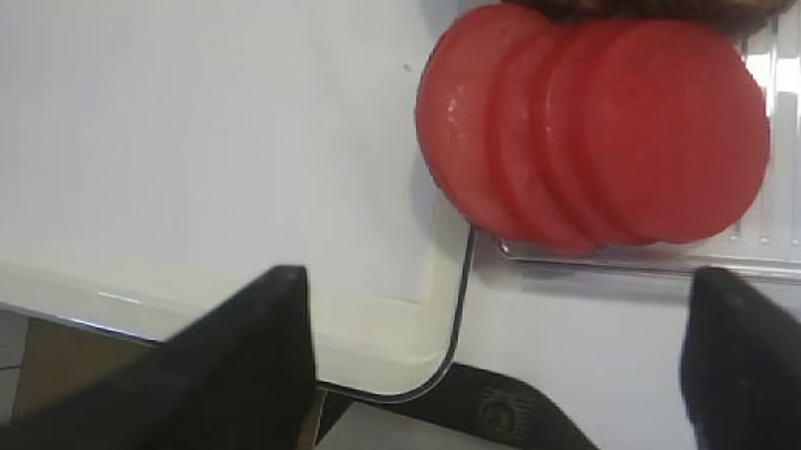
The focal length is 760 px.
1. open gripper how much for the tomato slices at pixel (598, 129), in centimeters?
I'd say 8.2 centimeters.
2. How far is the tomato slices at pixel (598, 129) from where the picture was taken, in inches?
Approximately 9.8 inches.
